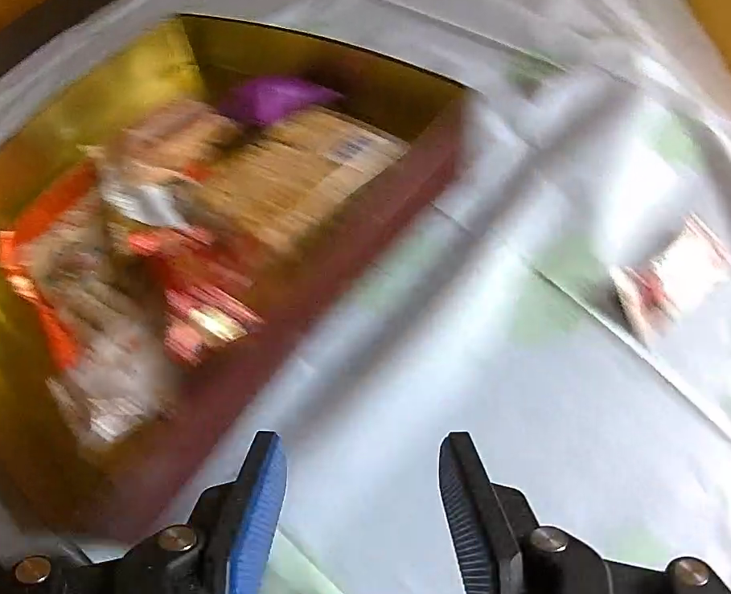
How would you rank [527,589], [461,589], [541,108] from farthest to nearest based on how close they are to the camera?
1. [541,108]
2. [461,589]
3. [527,589]

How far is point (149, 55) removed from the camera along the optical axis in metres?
0.300

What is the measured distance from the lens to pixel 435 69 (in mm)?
325

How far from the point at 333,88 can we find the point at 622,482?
26.1 centimetres

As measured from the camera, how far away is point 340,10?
1.276 ft

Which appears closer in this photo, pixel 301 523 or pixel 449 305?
pixel 301 523

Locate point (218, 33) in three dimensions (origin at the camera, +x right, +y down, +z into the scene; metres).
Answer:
(-0.102, -0.186, 0.300)

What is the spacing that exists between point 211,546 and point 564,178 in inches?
10.13

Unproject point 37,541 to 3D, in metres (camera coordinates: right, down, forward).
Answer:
(-0.156, 0.116, 0.175)

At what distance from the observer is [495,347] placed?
0.704ft

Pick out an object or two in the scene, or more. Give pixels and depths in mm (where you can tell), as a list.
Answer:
- small packet [678,273]: 223 mm
- box [178,242]

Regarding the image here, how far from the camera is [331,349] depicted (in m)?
0.218

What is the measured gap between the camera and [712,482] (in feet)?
0.568

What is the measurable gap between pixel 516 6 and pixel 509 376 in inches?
13.56

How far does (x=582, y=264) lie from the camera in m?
0.235

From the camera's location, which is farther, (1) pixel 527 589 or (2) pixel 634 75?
(2) pixel 634 75

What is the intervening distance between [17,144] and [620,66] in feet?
1.438

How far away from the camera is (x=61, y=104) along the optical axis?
269mm
